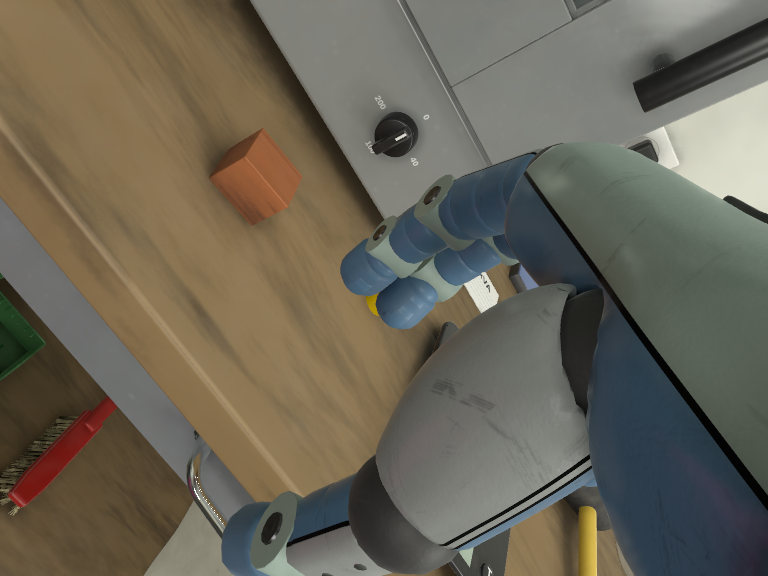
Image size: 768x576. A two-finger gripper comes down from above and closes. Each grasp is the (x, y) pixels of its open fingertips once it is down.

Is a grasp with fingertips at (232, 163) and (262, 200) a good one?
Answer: No

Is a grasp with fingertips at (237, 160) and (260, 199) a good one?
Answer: No

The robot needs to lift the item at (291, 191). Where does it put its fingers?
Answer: [[214, 144], [277, 217]]

